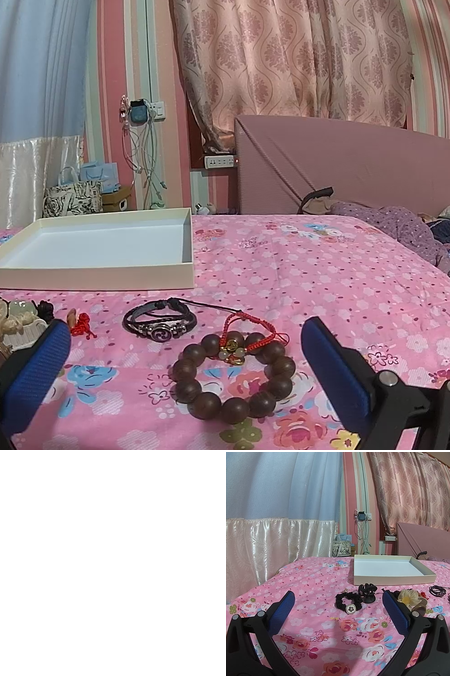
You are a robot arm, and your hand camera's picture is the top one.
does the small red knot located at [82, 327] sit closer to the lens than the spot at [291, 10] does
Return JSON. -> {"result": true}
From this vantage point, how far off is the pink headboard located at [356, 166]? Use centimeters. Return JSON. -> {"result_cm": 135.9}
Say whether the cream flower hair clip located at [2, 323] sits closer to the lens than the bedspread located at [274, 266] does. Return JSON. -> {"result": true}
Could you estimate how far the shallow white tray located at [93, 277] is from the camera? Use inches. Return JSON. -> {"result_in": 12.0}
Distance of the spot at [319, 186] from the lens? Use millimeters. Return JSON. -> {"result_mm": 1346}
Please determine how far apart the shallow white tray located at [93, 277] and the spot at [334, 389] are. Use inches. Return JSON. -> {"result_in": 11.9}
